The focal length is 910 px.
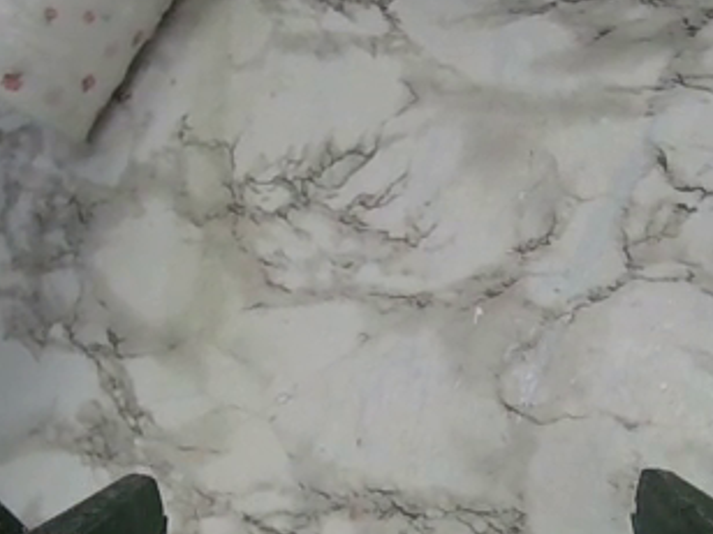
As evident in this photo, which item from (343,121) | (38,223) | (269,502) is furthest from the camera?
(38,223)

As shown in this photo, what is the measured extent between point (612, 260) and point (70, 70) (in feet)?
1.074

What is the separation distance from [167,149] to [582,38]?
0.239m

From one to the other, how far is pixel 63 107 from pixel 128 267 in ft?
0.328

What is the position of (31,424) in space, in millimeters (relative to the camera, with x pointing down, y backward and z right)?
(82, -477, -167)

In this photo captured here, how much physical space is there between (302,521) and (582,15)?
0.712 ft

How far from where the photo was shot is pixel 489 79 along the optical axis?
365 millimetres

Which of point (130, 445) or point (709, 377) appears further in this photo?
point (130, 445)

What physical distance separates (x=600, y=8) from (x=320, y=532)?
0.220 metres

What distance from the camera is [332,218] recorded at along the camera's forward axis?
0.390 metres

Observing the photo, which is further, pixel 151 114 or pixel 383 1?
pixel 151 114

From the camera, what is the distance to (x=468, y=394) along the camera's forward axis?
12.18 inches

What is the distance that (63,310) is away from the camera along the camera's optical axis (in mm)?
498

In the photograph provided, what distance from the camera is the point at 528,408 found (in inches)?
11.49

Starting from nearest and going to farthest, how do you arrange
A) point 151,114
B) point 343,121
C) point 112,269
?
1. point 343,121
2. point 112,269
3. point 151,114

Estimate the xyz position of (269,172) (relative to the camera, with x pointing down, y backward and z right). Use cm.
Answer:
(-4.3, -43.2, -3.9)

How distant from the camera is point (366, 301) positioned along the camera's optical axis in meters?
0.359

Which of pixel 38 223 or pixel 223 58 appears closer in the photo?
pixel 223 58

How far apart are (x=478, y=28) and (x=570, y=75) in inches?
2.24

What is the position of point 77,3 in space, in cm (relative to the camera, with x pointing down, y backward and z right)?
(-13.2, -48.9, -14.0)

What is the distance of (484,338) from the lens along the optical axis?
0.315m

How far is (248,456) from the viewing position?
1.198 ft

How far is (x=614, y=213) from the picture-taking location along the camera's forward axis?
0.302 metres
